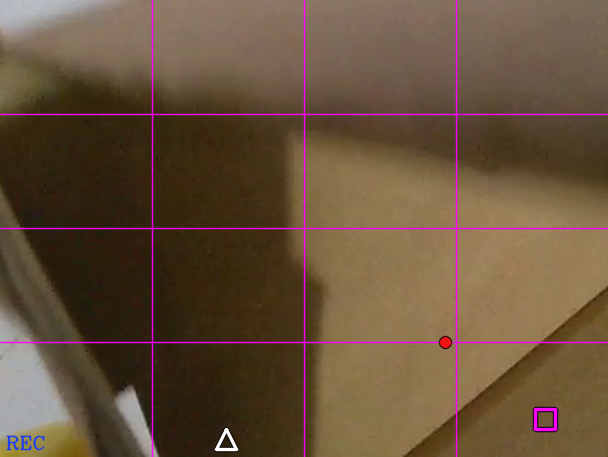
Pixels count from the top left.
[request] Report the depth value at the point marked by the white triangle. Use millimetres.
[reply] 135 mm.
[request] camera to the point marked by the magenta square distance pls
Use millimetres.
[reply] 200 mm.
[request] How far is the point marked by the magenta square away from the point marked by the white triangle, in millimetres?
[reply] 105 mm.
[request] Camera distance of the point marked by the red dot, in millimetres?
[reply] 172 mm.
